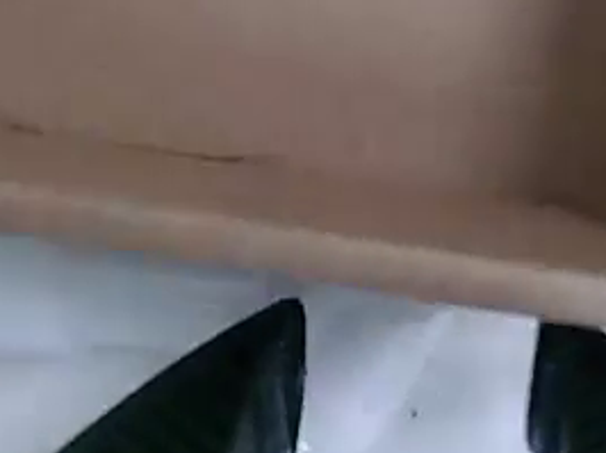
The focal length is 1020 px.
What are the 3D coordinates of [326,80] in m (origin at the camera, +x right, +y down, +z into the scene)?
(0.003, -0.020, 0.143)

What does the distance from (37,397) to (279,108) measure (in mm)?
56

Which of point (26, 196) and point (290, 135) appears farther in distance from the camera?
point (290, 135)

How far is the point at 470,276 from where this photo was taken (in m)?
0.093

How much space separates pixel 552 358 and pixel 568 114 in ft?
0.115

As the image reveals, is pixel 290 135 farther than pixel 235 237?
Yes

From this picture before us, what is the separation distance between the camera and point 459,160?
0.140 m

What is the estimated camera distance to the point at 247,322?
13.8 cm

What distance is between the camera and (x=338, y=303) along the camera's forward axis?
14.8 centimetres

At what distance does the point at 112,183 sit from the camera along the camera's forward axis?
10.8 centimetres

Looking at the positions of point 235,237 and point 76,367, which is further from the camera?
point 76,367

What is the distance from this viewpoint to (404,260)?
9.4 cm

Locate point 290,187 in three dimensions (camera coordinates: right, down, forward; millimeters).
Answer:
(-1, -5, 123)

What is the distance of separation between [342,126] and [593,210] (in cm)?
3.6

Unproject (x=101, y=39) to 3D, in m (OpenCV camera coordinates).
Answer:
(-0.028, -0.027, 0.149)

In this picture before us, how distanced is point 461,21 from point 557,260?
2.12 inches

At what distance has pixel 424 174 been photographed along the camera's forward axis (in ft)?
0.464

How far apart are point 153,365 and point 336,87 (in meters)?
0.049

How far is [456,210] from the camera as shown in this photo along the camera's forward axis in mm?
123

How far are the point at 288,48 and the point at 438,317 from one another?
44 millimetres

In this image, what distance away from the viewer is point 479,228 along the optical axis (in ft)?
0.362
